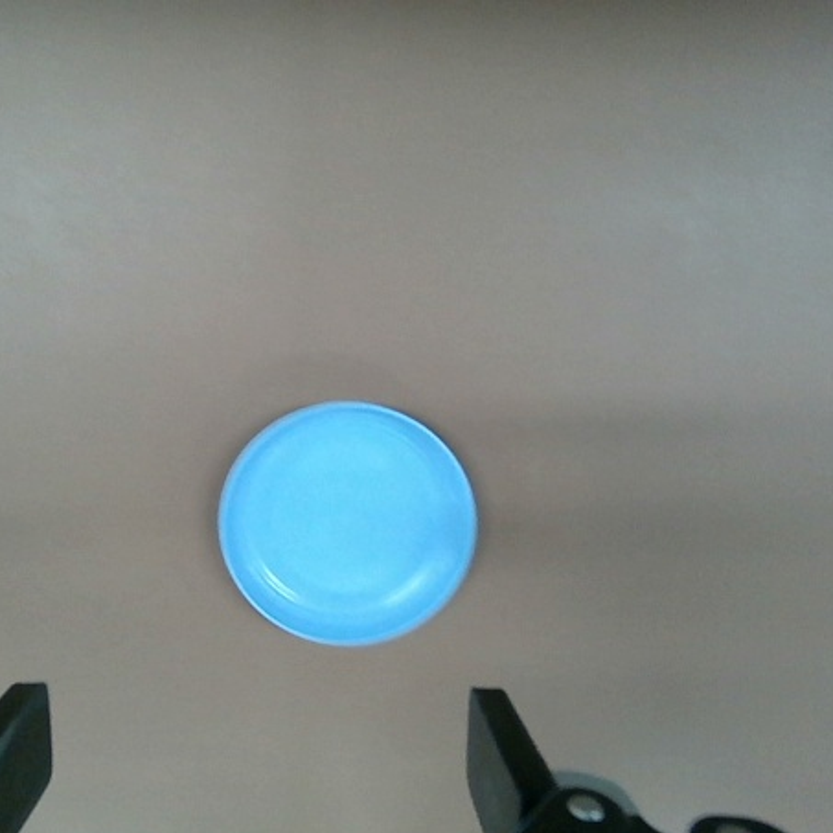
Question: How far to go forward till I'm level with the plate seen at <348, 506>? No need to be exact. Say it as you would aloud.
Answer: forty centimetres

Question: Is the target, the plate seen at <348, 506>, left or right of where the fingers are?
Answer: right

